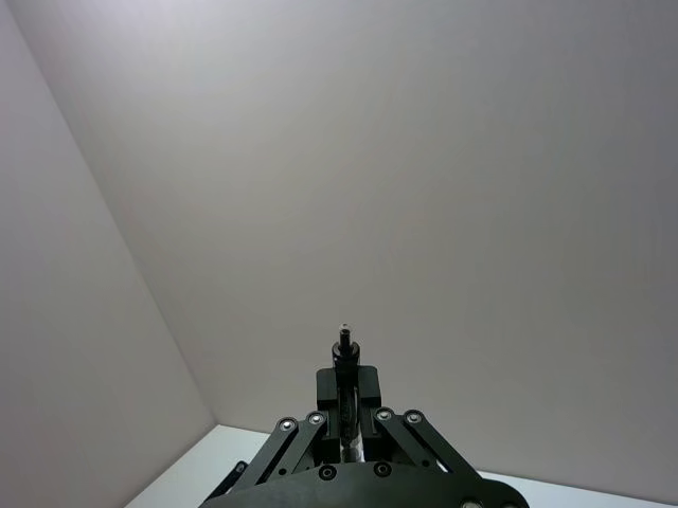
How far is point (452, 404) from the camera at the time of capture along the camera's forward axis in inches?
21.63

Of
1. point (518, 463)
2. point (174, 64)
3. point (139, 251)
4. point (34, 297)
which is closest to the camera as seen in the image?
point (518, 463)

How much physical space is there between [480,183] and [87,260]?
707 mm

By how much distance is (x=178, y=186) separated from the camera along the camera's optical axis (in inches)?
26.92

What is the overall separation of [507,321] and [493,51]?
0.275 meters

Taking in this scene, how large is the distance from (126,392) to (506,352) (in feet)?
2.306

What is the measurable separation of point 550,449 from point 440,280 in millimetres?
242

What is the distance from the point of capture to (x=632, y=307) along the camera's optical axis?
38.2 centimetres

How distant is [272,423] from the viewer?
2.672 ft

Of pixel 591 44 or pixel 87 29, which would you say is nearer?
pixel 591 44

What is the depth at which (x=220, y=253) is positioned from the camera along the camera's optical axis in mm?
691

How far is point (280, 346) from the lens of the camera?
70.3 cm

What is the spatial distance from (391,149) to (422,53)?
10.0cm

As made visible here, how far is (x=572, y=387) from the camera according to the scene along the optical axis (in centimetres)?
44.6

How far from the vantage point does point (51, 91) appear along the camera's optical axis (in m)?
0.763

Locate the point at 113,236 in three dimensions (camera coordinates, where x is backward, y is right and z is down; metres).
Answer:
(-0.810, -0.435, -0.035)

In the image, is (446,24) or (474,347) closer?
(446,24)

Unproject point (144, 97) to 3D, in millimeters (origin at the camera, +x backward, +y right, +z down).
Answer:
(-641, -297, -243)

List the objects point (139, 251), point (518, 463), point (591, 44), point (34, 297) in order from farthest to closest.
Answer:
point (139, 251)
point (34, 297)
point (518, 463)
point (591, 44)

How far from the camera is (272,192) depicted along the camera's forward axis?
57.5 cm

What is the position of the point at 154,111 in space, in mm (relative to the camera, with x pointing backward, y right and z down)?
(-641, -282, -221)

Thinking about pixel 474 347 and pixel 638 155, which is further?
pixel 474 347

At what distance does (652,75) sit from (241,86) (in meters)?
0.431
